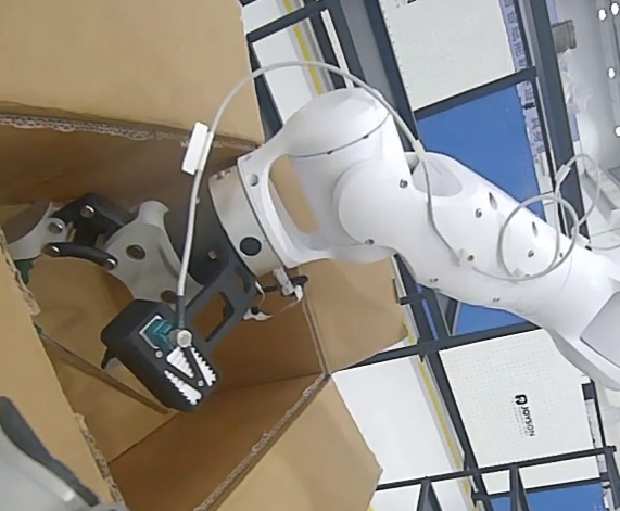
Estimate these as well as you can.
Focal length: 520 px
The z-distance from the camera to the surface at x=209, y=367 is 0.332 m.
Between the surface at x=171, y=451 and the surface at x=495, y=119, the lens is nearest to the surface at x=171, y=451.
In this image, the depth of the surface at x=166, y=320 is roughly 0.310 m.
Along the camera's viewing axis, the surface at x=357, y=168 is 0.344 m out.
